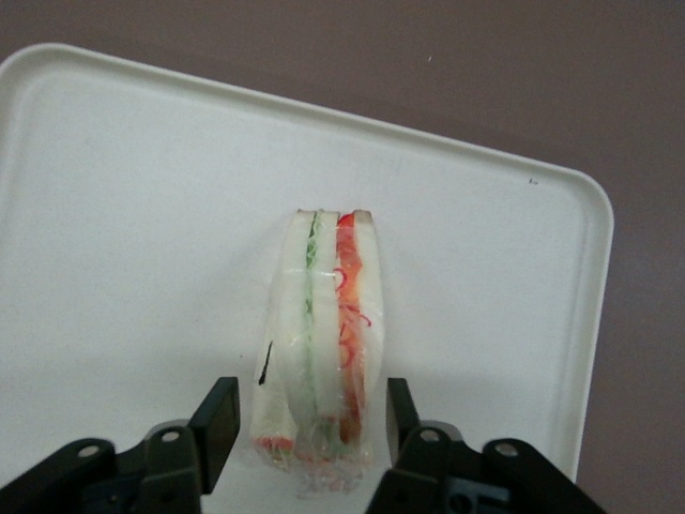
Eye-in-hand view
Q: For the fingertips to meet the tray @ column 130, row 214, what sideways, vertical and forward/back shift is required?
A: left by 11.1 cm, up by 6.7 cm and forward by 8.7 cm
